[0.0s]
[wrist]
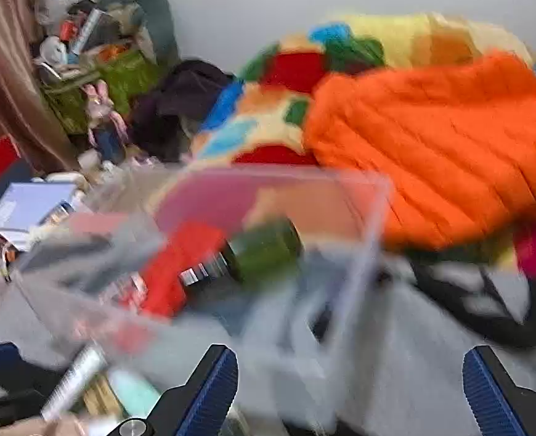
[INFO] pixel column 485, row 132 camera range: 43.7 cm
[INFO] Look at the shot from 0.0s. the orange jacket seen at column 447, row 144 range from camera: 45.3 cm
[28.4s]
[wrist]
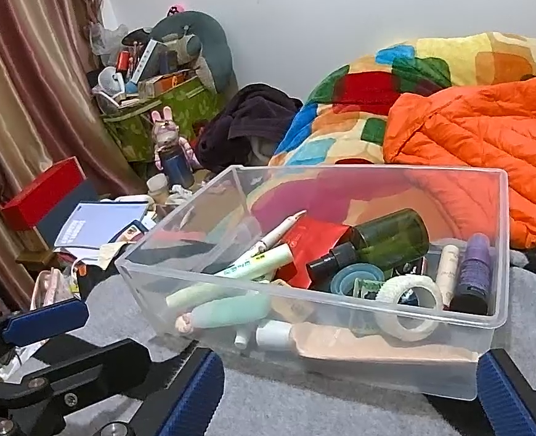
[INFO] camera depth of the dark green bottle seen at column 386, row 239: 27.5 cm
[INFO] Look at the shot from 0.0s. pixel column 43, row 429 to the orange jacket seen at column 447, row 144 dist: 52.3 cm
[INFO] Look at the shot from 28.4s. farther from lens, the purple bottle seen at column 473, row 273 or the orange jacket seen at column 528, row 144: the orange jacket
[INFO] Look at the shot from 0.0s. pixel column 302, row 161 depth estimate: 59.8 cm
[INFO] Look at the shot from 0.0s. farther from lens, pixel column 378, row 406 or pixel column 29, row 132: pixel column 29, row 132
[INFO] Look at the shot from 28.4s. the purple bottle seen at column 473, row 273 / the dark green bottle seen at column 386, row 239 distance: 7.2 cm
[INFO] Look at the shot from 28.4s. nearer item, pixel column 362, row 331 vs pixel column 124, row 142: pixel column 362, row 331
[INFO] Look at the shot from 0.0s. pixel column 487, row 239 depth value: 45.9 cm
